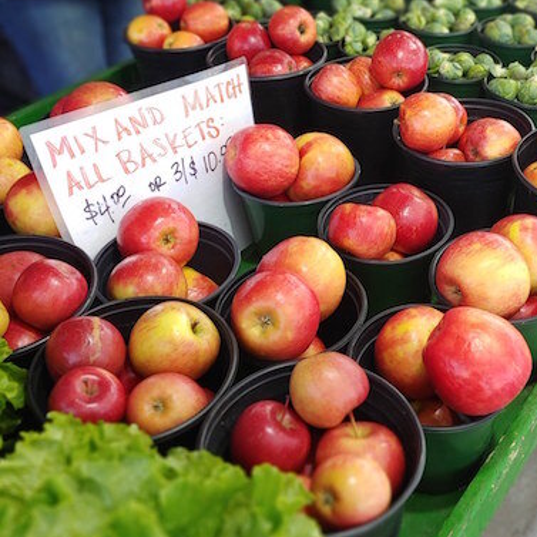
[request] The red apple near column 476, row 361: how wide?
[reply] approximately 0.085 meters
[request] I want to know how far the handwritten sign near column 144, row 154 is from the camera.
[reply] approximately 1.078 meters
[request] If I'm looking through this camera, how far away is the red apple near column 476, row 361?
[reply] approximately 0.868 meters
